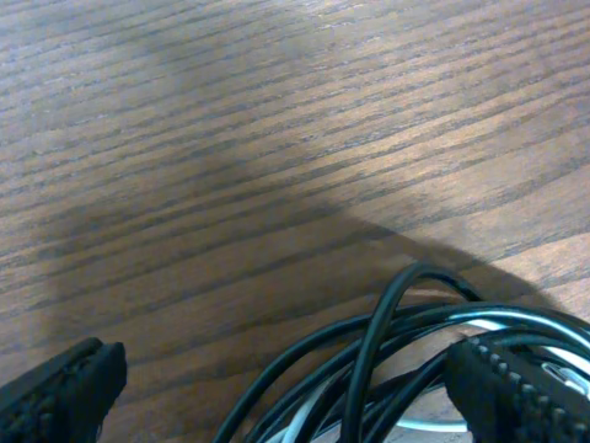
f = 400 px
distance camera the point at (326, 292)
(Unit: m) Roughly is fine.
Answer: 0.13
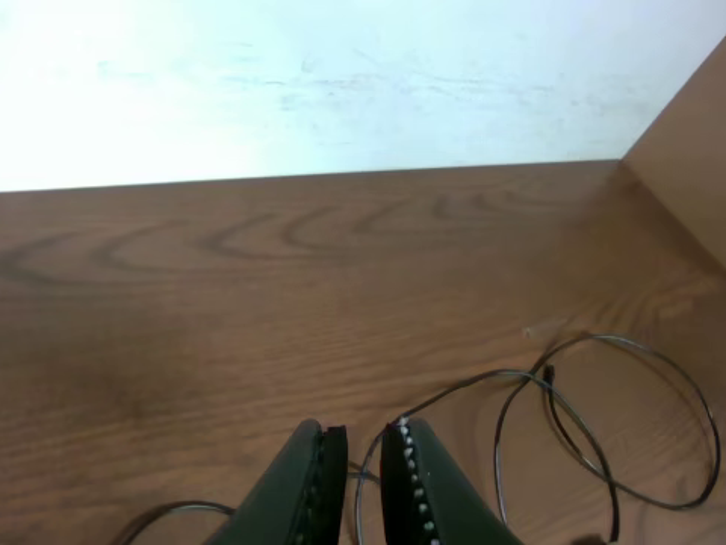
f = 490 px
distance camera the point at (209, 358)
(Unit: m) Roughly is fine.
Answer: 0.47
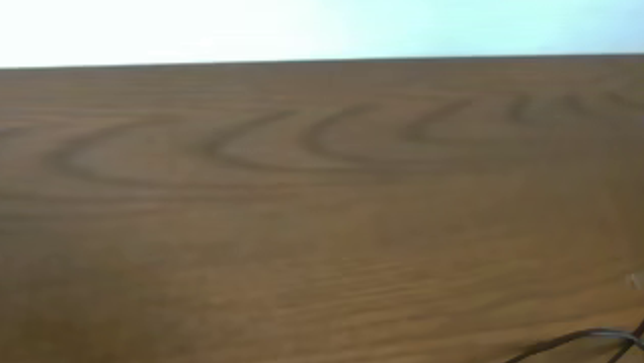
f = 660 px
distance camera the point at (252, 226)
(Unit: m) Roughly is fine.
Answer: 0.53
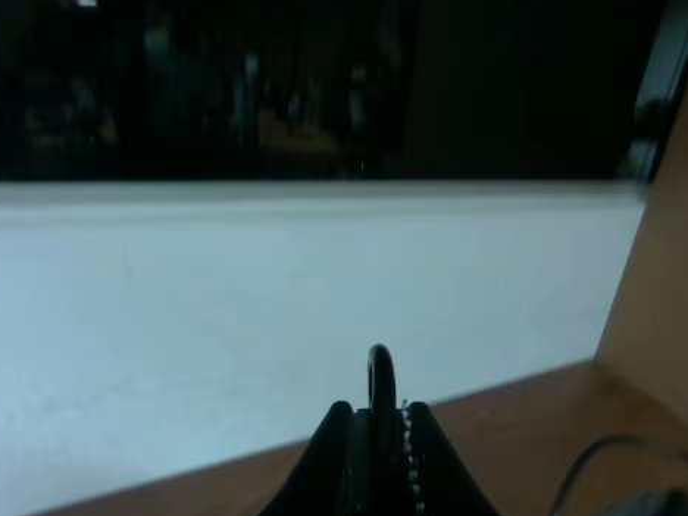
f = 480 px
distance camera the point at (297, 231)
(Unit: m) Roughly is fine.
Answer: 0.58
